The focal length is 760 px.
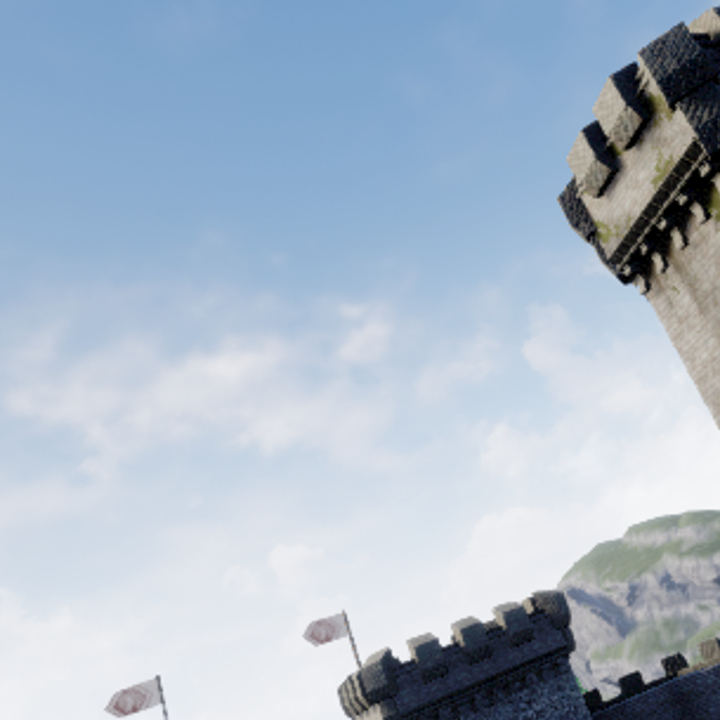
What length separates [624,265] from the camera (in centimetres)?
2341

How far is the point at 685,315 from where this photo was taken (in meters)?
21.7

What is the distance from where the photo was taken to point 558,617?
40243 mm

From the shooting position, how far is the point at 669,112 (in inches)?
782

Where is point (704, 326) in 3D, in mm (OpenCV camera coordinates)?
(10239, -986, 21069)

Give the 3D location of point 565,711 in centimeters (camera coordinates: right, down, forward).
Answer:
(1102, 1850, 3885)

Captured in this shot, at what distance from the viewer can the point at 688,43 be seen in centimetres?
1905

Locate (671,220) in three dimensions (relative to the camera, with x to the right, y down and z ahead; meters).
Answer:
(9.28, -4.13, 21.20)

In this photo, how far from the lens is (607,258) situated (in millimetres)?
23906

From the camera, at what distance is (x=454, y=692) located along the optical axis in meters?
38.2

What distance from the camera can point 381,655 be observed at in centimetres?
3874

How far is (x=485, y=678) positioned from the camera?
38.7 metres
